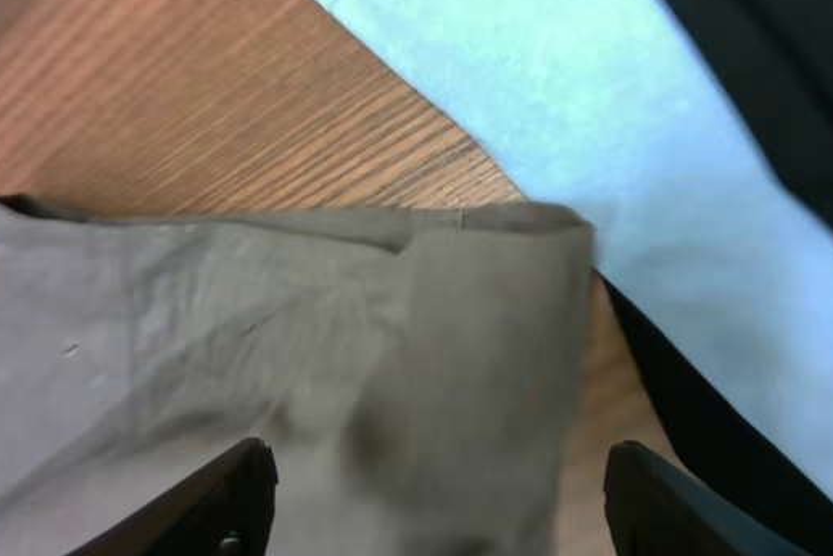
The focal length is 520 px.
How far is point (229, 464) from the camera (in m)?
0.079
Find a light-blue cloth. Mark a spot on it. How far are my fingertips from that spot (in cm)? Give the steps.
Where the fingertips would meet: at (437, 468), depth ≈ 9.5 cm
Light-blue cloth: at (563, 70), depth ≈ 16.2 cm
Forward = object depth - fingertip depth = 16.2 - 9.5 = 6.7 cm
Right of the fingertips ≈ 3.9 cm
Down from the fingertips ≈ -9.9 cm
Distance = sqrt(forward^2 + right^2 + down^2) = sqrt(6.7^2 + 3.9^2 + (-9.9)^2) = 12.6 cm
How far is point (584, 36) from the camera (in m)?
0.160
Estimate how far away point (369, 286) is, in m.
0.186
